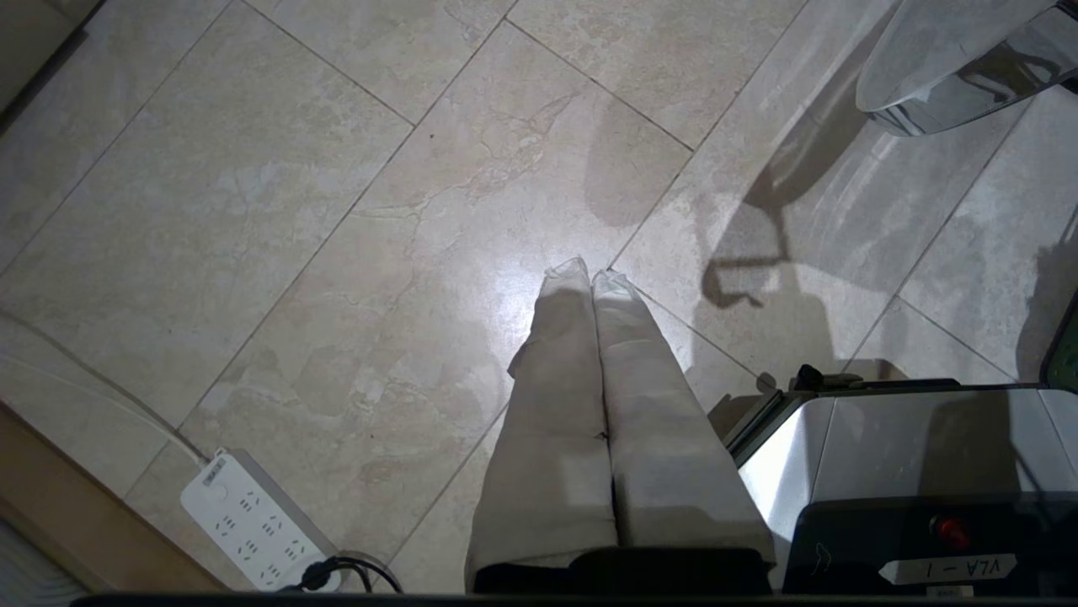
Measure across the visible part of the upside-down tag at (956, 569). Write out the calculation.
Physical size ≈ 11.4 cm
Edge pixels: (882, 575), (1014, 566)
Size in the image = √((1014 − 882)² + (575 − 566)²) = 132 px
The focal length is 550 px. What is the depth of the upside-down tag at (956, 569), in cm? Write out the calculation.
Distance from the camera = focal length × physical size / size in the image = 550 × 11.4 / 132 = 47.5 cm
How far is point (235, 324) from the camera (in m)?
0.745
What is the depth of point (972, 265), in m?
0.735
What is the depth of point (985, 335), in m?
0.726
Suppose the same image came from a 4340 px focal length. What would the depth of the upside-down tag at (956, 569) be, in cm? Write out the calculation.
Distance from the camera = focal length × physical size / size in the image = 4340 × 11.4 / 132 = 374.8 cm
